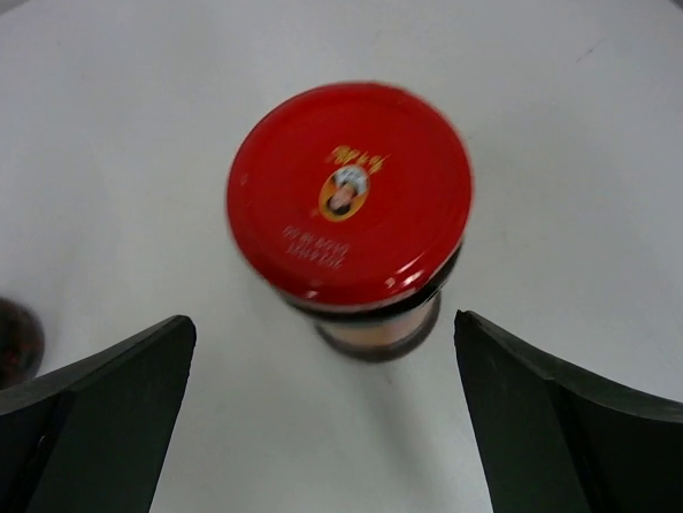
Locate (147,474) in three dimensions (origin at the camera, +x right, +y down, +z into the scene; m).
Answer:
(-0.049, 0.055, 0.113)

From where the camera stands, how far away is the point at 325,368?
234 mm

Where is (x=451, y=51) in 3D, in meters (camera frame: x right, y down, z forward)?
(0.071, -0.133, 0.295)

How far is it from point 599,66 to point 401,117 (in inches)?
8.75

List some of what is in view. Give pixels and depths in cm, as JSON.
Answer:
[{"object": "jar", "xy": [348, 211], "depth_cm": 11.7}]

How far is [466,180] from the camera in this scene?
4.58 inches

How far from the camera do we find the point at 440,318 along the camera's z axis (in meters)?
0.236

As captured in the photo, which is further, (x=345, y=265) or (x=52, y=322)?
(x=52, y=322)

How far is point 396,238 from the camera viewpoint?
113 mm

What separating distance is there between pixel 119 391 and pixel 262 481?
0.145 meters

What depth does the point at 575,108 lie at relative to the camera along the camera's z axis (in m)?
0.268

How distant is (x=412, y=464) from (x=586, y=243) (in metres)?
0.145

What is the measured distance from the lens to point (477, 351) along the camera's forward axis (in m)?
0.126

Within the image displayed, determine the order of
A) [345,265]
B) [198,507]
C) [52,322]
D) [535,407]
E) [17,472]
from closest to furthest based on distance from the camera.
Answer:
[17,472] < [535,407] < [345,265] < [198,507] < [52,322]

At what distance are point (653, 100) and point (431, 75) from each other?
129mm

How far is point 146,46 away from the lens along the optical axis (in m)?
0.332

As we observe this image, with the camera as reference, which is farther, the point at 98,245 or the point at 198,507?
the point at 98,245

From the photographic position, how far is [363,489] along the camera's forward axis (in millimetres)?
212
